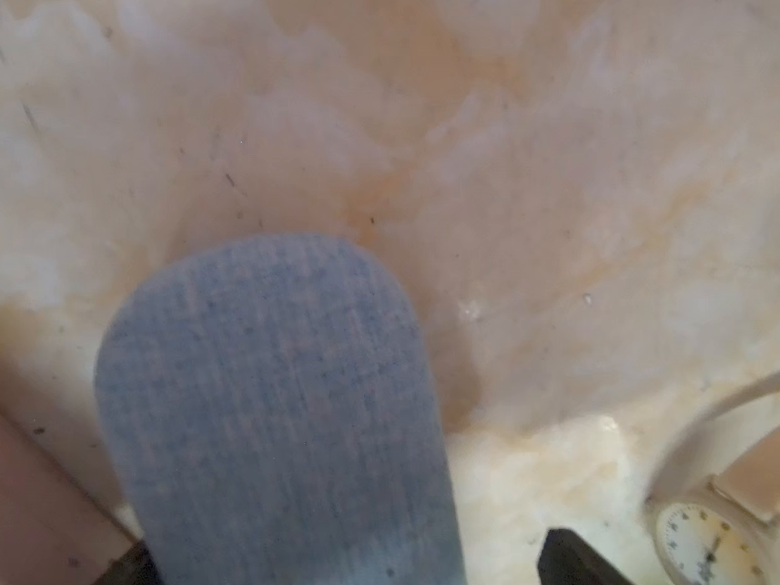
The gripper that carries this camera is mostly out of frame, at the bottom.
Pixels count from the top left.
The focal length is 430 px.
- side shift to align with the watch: right by 10.1 cm
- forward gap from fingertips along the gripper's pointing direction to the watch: 1.4 cm
